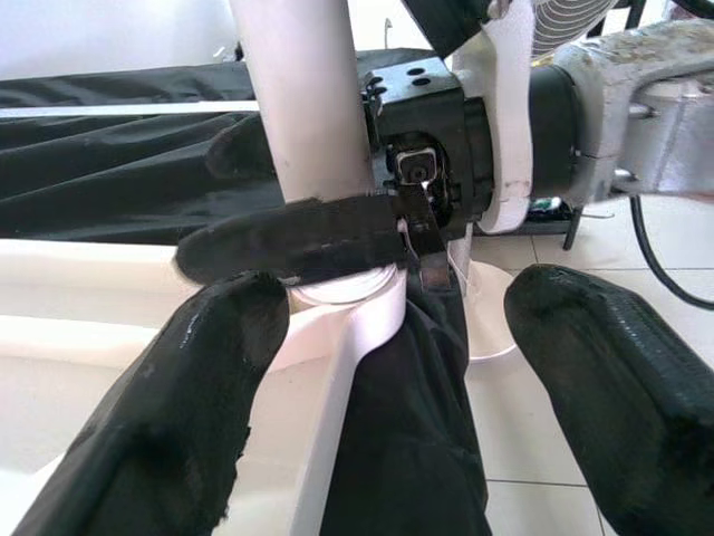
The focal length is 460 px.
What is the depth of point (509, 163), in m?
0.14
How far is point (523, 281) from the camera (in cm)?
9.4
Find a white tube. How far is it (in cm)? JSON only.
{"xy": [298, 49], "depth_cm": 13.5}
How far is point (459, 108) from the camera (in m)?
0.13
